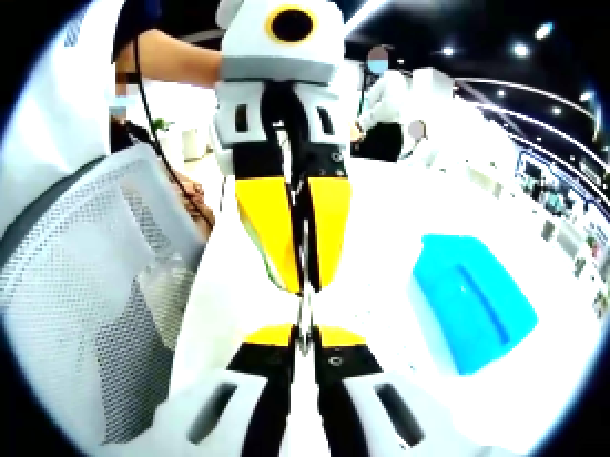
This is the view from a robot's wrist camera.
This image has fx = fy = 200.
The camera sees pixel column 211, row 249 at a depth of 234 mm.
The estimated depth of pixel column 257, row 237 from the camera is 74 mm.
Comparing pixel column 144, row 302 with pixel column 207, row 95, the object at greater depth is pixel column 207, row 95.
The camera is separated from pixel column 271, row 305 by 179 mm.
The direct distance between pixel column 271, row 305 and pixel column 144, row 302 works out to 140 mm.
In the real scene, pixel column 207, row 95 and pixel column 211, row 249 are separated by 4751 mm, point to point.
